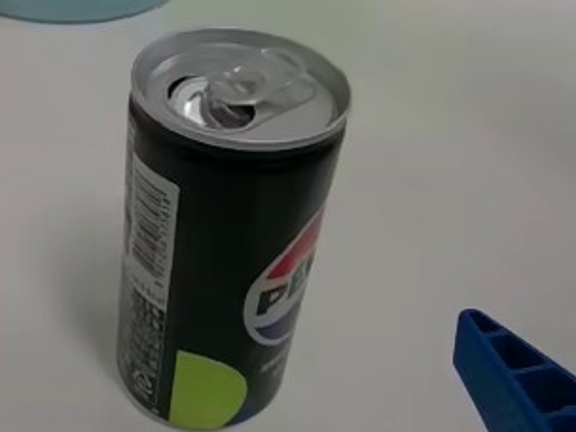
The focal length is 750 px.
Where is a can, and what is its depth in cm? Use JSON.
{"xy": [230, 165], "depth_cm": 15.9}
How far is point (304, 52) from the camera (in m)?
0.188
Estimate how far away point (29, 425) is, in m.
0.209
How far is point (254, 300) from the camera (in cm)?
18.2
